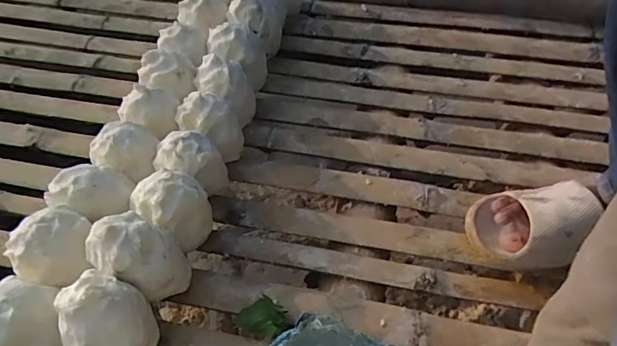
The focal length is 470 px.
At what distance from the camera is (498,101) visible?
2.600 ft

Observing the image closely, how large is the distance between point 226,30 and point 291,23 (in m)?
0.24

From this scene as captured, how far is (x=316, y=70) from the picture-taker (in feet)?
2.75

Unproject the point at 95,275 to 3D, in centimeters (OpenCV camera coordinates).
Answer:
(-20.5, 9.9, 45.6)

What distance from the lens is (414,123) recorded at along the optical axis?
2.459 ft

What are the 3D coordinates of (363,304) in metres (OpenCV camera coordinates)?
(0.064, 0.153, 0.549)

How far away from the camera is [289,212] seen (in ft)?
2.07

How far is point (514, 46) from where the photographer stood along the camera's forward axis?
0.89 m

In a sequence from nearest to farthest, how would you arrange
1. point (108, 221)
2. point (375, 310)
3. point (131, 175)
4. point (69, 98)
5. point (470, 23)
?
1. point (108, 221)
2. point (375, 310)
3. point (131, 175)
4. point (69, 98)
5. point (470, 23)

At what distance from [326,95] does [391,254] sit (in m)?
0.32

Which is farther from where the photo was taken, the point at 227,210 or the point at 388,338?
the point at 227,210

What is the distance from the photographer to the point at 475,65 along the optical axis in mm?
867

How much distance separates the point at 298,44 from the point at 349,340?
57.5cm

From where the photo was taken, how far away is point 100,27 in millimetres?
928

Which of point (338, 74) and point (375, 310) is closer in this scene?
point (375, 310)

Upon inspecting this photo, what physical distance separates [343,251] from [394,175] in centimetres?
14.8

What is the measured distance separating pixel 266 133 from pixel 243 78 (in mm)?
88

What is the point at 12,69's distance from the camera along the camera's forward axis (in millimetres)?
836

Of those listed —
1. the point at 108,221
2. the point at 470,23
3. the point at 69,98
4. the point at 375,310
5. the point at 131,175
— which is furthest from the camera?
the point at 470,23

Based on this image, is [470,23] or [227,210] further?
[470,23]

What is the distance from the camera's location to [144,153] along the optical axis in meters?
0.60

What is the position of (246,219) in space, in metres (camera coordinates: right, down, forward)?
(-0.082, 0.062, 0.626)

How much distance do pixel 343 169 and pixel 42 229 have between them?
0.39 m
